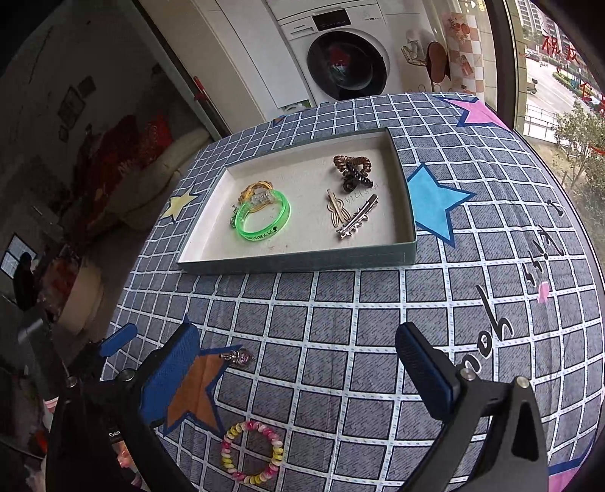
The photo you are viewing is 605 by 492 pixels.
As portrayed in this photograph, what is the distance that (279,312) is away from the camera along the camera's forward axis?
0.225m

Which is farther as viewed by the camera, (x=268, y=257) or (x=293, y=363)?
(x=268, y=257)

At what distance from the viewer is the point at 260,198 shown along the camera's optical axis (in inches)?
12.42

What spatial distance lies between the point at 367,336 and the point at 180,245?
334 mm

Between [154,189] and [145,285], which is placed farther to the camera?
[154,189]

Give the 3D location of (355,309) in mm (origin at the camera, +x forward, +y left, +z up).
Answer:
(199, -47, -56)

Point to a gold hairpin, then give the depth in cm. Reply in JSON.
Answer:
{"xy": [336, 210], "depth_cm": 27.1}

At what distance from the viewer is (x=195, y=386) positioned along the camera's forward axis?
204 millimetres

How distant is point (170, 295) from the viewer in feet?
0.987

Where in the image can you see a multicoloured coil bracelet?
(252, 453)

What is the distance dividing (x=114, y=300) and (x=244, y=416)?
1836 millimetres

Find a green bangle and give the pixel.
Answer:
(265, 216)

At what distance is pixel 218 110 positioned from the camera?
1.085 meters

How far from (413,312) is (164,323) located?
31.1 centimetres

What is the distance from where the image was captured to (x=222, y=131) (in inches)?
49.06

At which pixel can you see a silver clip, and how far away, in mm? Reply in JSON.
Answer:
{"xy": [358, 223], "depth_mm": 246}

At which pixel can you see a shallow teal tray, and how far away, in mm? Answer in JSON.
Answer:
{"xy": [303, 261], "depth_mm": 226}

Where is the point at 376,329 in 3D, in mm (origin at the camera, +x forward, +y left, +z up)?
(182, -63, -71)

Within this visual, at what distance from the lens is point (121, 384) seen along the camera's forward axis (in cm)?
5.4

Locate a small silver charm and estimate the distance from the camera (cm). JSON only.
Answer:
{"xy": [239, 358], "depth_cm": 20.4}

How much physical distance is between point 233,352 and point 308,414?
0.099m

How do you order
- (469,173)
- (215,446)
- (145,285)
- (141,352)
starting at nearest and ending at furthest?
(215,446)
(469,173)
(141,352)
(145,285)

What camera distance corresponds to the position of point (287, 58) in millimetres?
1098
